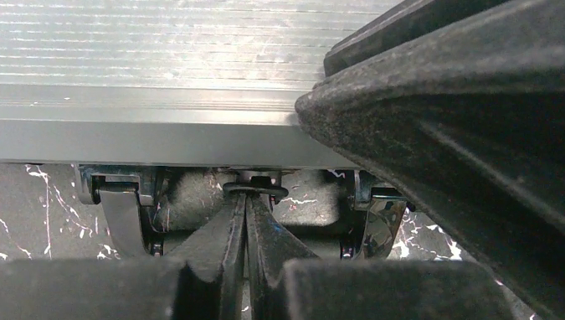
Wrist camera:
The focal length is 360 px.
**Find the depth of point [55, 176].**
Roughly 190 mm.

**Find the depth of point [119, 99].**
Roughly 97 mm.

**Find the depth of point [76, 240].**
Roughly 190 mm.

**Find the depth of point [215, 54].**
Roughly 99 mm.

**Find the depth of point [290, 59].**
Roughly 101 mm.

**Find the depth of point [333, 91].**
Roughly 71 mm.

